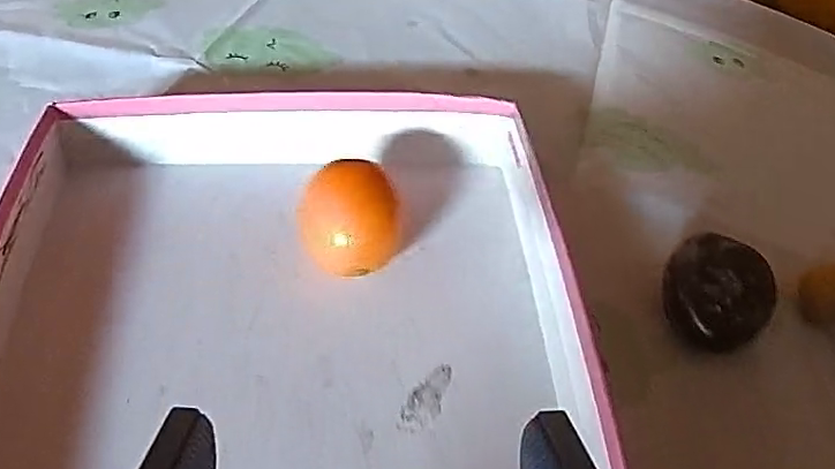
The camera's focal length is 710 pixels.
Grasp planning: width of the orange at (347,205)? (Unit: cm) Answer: 3.4
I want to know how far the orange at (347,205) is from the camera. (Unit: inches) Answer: 8.9
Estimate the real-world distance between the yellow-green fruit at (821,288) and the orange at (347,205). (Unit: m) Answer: 0.184
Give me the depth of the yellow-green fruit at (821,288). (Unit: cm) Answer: 23.2
